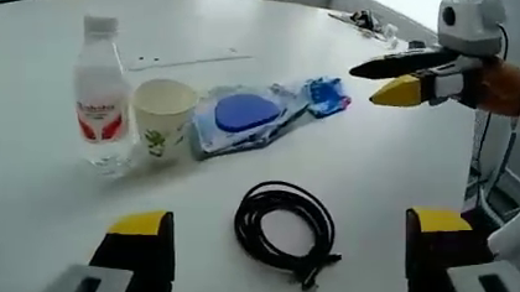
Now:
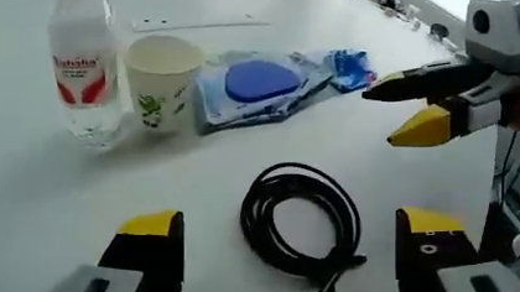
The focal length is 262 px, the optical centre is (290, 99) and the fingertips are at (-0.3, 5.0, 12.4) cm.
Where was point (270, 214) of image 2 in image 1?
[258, 223]
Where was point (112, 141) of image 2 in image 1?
[123, 169]
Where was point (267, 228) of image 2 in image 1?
[257, 235]
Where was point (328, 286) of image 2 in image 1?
[308, 279]
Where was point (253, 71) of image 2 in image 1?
[238, 103]
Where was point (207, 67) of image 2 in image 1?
[200, 103]
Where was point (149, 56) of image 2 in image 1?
[153, 98]
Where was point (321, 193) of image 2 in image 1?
[301, 205]
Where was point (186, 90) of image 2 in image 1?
[184, 126]
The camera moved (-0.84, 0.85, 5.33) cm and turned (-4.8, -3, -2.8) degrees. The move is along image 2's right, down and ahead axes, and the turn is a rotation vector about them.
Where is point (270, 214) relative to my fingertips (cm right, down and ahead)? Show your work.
Same point in image 1: (258, 223)
Lens distortion: too large to triangulate
Estimated depth ~ 20.7 cm
Right of the camera ~ -1.7 cm
Down from the camera ~ 9.8 cm
Offset = (right, down, depth) - fingertips = (-1.7, 9.8, 20.7) - (-0.3, 5.0, 12.4) = (-1.4, 4.8, 8.3) cm
Would the fingertips close on that exact spot? no
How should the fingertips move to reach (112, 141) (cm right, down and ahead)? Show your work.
Same point in image 1: (123, 169)
Lens distortion: large, but it has little effect on this depth
Corrected for the turn = (123, 169) rotated by (4.8, 3, 2.8) degrees = (142, 137)
Disparity in x = 142 - 112 = 30 px
Pixels from centre = 142 - 290 = -148 px
Depth = (focal length * move right - pixels from centre * move ahead) / disparity = (262 * (-0.84) - (-148) * 5.33) / 30 = (-220.08 - (-788.84)) / 30 = 568.76 / 30 = 19.0 cm
Right of the camera ~ -15.8 cm
Down from the camera ~ 3.7 cm
Offset = (right, down, depth) - fingertips = (-15.8, 3.7, 19.0) - (-0.3, 5.0, 12.4) = (-15.5, -1.3, 6.6) cm
Would the fingertips close on that exact spot? no
